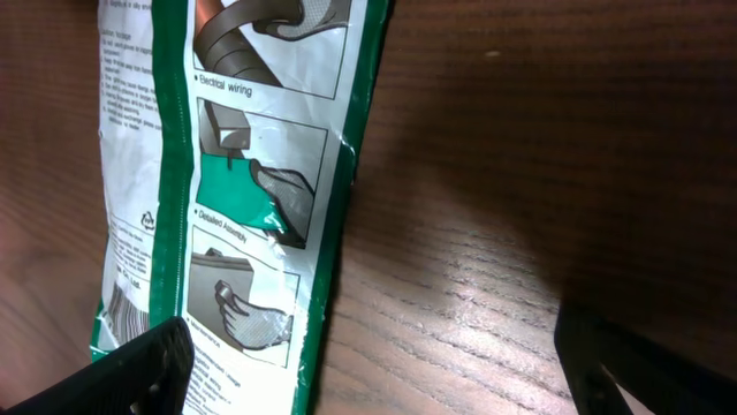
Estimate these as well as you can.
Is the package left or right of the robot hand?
left
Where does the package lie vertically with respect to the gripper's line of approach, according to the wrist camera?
5.9 cm up
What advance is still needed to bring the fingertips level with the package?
4.9 cm
